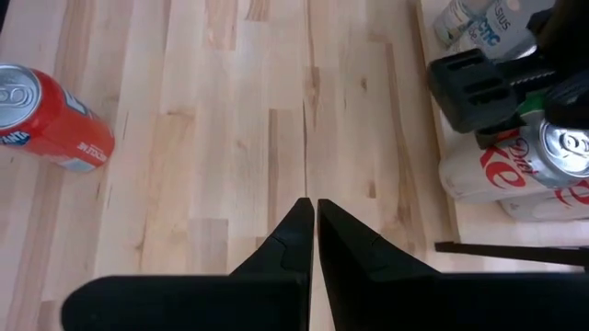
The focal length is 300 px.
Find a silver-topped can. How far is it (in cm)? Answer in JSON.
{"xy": [537, 164], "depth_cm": 22.2}
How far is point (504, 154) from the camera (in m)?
0.243
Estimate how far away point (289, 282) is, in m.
0.036
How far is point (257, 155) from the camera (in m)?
0.358
